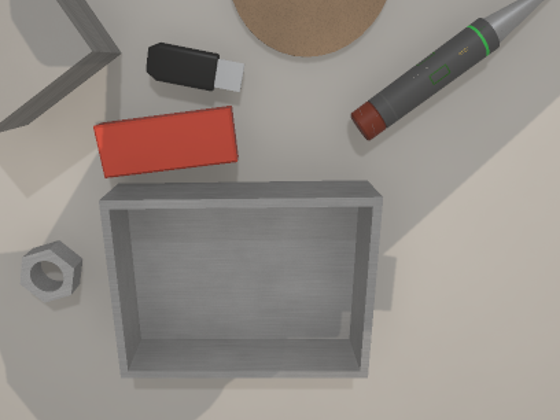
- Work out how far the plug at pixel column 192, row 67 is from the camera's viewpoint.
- It's roughly 27.2 centimetres from the lens.
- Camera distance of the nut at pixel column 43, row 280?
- I'd estimate 30.7 centimetres.
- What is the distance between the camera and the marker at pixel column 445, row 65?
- 27.3 centimetres or so.
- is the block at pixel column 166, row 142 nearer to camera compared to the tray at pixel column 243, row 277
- Yes.
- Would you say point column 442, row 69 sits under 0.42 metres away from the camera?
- Yes.
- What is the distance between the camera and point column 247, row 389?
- Its depth is about 34.4 centimetres.
